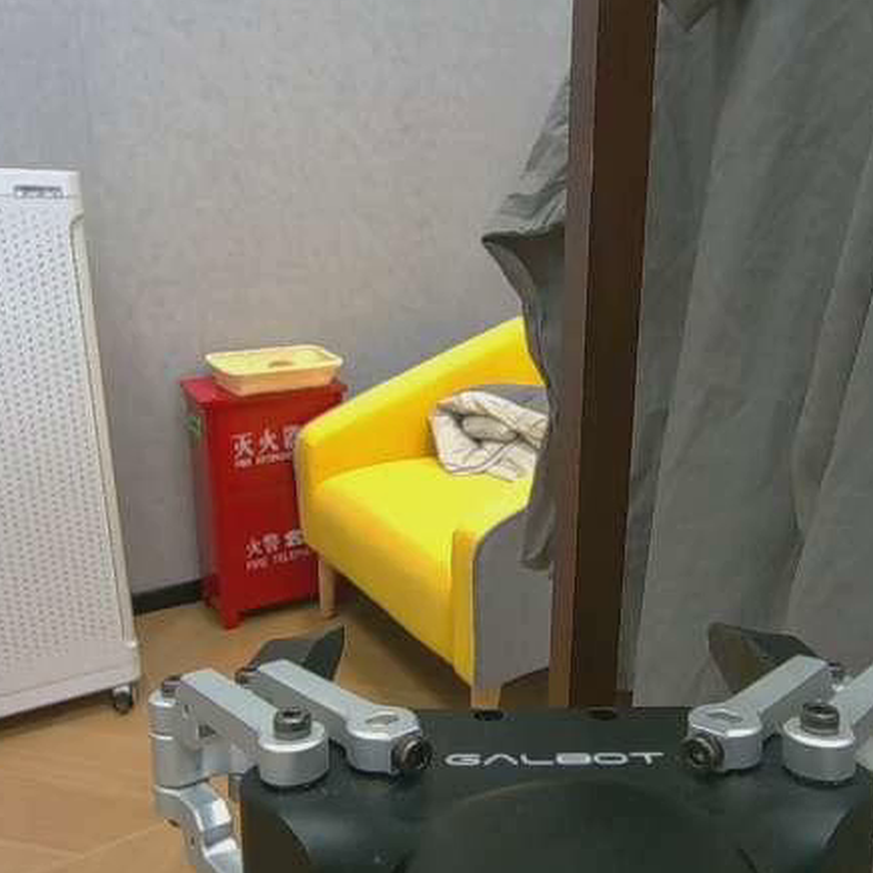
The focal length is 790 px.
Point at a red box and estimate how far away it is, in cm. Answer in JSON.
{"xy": [255, 557], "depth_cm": 188.6}
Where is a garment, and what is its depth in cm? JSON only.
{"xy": [841, 167], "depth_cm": 33.0}
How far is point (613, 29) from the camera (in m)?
0.409
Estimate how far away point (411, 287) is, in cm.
219.2
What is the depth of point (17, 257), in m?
1.326
